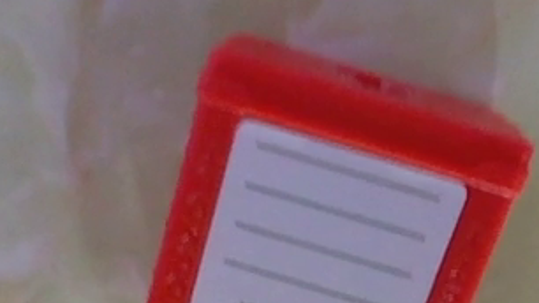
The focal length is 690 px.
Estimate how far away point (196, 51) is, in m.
0.096
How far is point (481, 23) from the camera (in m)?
0.092
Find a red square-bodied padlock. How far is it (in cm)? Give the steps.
Position in the image: (346, 196)
Edges: (172, 207), (470, 296)
Size in the image = √((470 - 172)² + (296 - 207)²) = 311 px
Physical size ≈ 3.7 cm
Distance from the camera = focal length × physical size / size in the image = 690 × 3.7 / 311 = 8.2 cm
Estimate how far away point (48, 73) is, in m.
0.099
